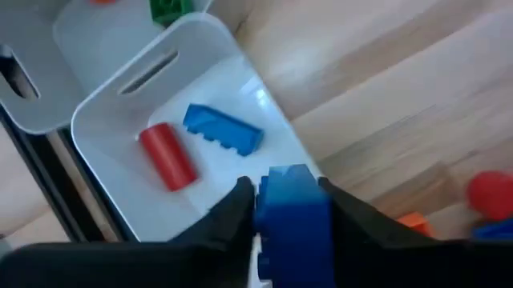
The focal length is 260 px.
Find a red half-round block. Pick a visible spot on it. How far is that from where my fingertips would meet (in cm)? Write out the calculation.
Where the fingertips would meet: pixel (282, 191), depth ≈ 11.0 cm
Red half-round block: pixel (161, 143), depth ≈ 23.2 cm
Ahead = object depth - fingertip depth = 23.2 - 11.0 = 12.2 cm
Right of the fingertips ≈ -9.7 cm
Down from the fingertips ≈ -2.1 cm
Total distance = sqrt(ahead^2 + right^2 + down^2) = sqrt(12.2^2 + (-9.7)^2 + (-2.1)^2) = 15.7 cm
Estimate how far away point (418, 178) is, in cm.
22.5
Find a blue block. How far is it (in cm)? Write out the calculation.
Position in the image: (221, 128)
Opposite edges: (218, 139), (228, 115)
Size in the image = sqrt((228 - 218)^2 + (139 - 115)^2) = 26 px
Real size ≈ 2.2 cm
Distance = focal length * real size / size in the image = 260 * 2.2 / 26 = 22.0 cm
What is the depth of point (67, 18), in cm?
25.9
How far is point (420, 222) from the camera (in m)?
0.209
